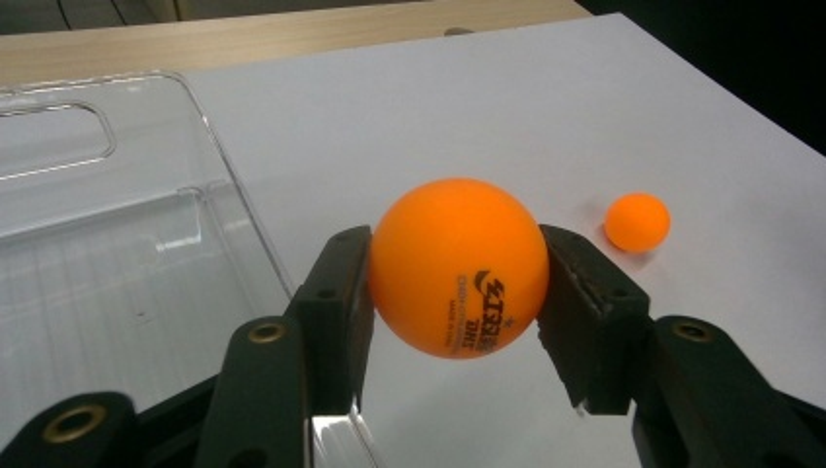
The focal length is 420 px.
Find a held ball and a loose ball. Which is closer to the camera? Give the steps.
Held ball: pixel (454, 266), depth ≈ 7.1 cm
Loose ball: pixel (638, 223), depth ≈ 27.2 cm
Compare the depths: 7.1 < 27.2
Closer: held ball
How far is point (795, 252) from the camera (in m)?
0.34
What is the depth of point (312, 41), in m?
0.40
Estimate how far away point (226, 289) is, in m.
0.21
